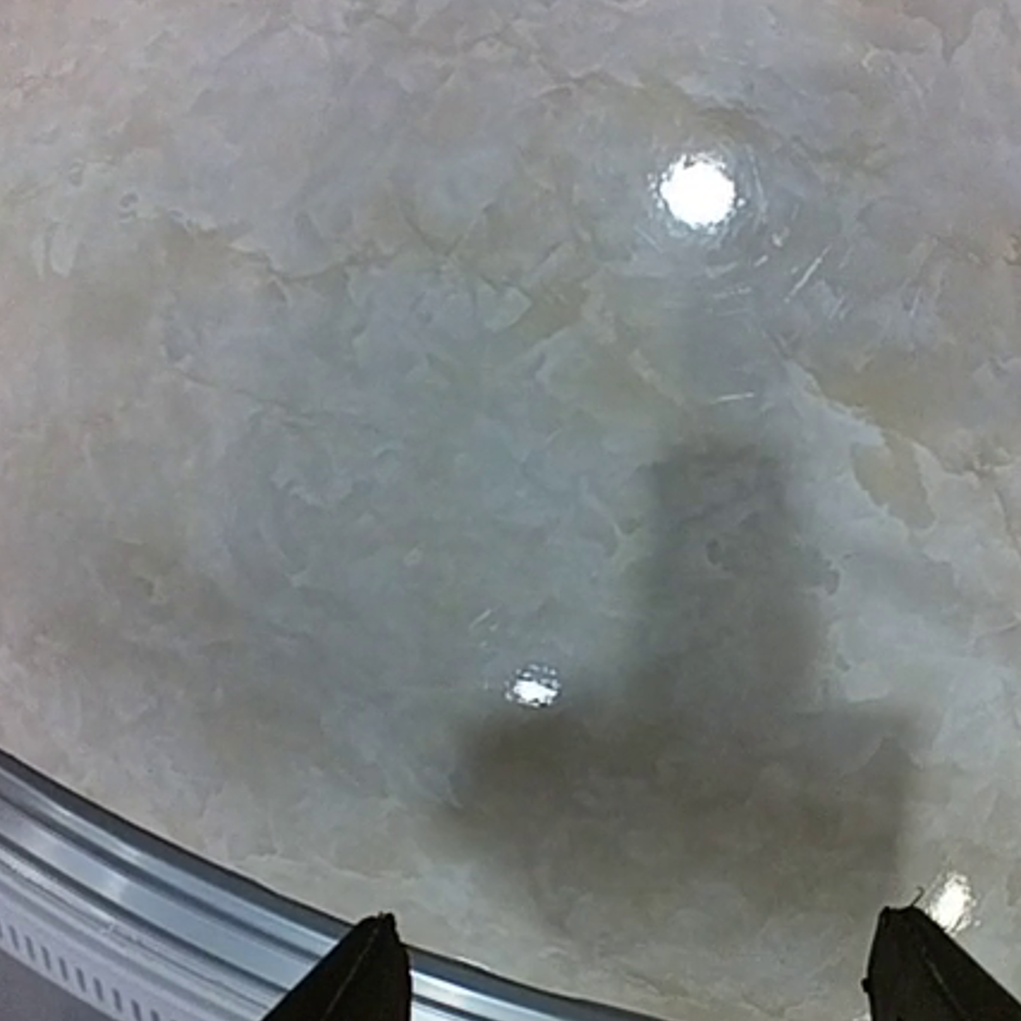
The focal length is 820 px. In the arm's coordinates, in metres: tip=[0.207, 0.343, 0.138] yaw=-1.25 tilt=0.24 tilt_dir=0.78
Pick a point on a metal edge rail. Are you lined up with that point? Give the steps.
Metal edge rail: at (161, 938)
Going straight down, the gripper lands at: (685, 631)
Gap right in the image ~ -0.214 m
Gap up in the image ~ -0.144 m
Image right, in the arm's axes = (cos(yaw), sin(yaw)) = (cos(-1.25), sin(-1.25)) = (0.315, -0.949)
Image up, in the arm's axes = (-sin(yaw), cos(yaw)) = (0.949, 0.315)
Move = gap right * image right + gap up * image up = -0.214 * (0.315, -0.949) + (-0.144) * (0.949, 0.315) = (-0.204, 0.158) m
Goal = tip + move = (0.207, 0.343) + (-0.204, 0.158) = (0.003, 0.501) m
Length of the move = sqrt((-0.204)**2 + 0.158**2) = 0.258 m
Lined up (within 0.02 m)? 0.258 >= 0.02, so no
